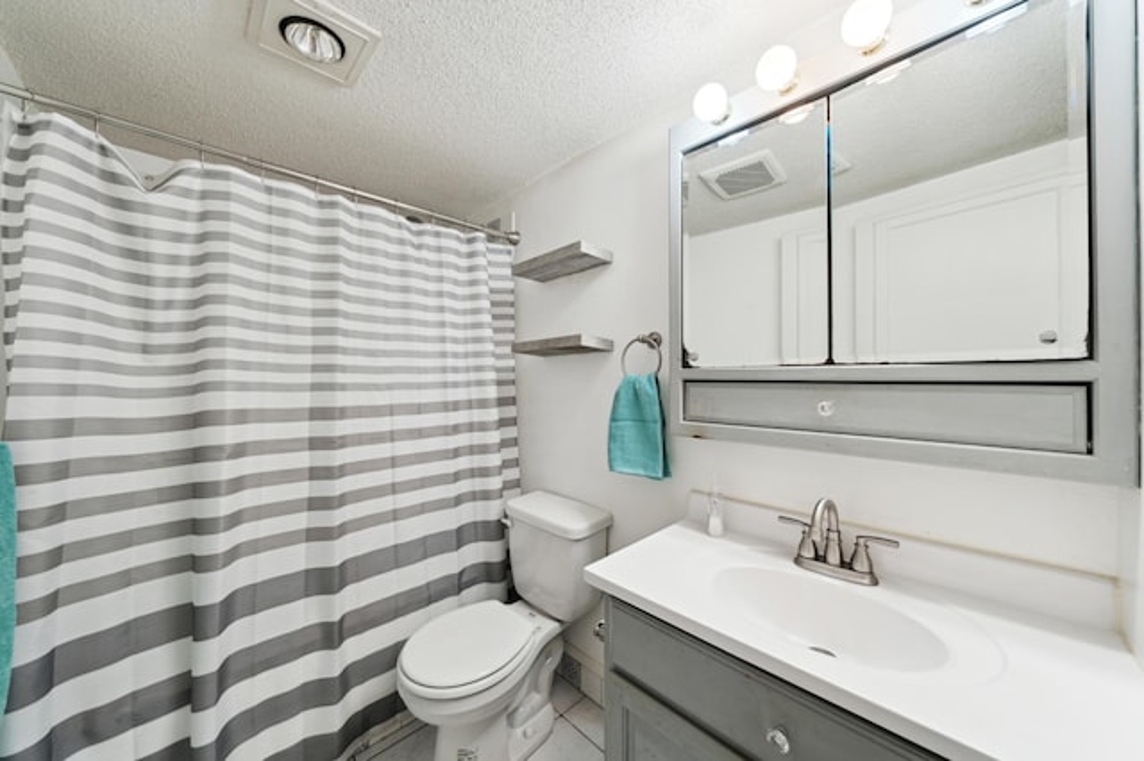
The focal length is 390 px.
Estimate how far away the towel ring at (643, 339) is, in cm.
132.2
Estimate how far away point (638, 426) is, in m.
1.266
